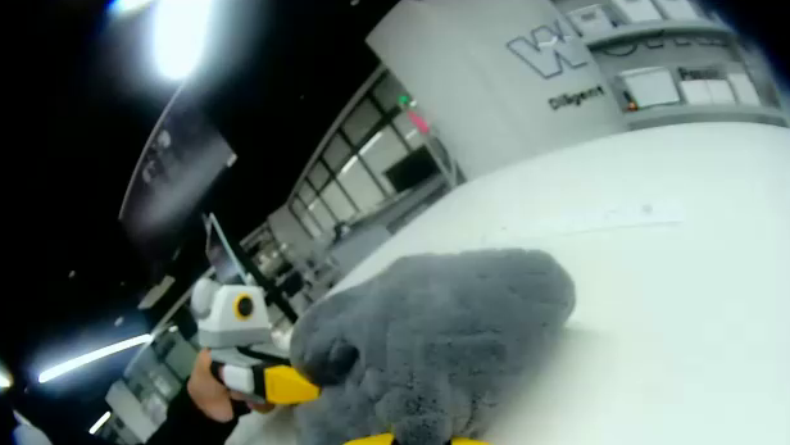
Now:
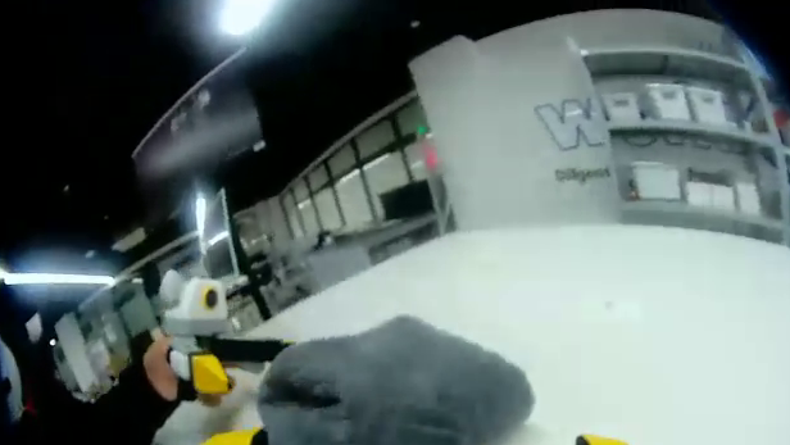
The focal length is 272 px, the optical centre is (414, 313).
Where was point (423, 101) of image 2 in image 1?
[394, 72]
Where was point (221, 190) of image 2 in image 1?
[210, 217]
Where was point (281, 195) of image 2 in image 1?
[289, 203]
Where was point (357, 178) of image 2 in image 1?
[357, 164]
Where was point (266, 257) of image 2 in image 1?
[292, 265]
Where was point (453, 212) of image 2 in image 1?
[459, 167]
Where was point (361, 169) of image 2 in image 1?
[358, 155]
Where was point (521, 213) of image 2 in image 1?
[527, 151]
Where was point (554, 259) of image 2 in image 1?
[571, 178]
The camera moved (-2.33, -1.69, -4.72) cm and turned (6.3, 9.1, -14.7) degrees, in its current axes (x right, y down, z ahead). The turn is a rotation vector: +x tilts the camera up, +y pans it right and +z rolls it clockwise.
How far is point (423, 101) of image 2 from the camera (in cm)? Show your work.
Match in image 1: (394, 72)
Lens distortion: too large to triangulate
Estimated depth ≈ 220.6 cm
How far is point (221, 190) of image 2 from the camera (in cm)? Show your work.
Match in image 1: (210, 217)
Lens distortion: too large to triangulate
Estimated depth ≈ 50.9 cm
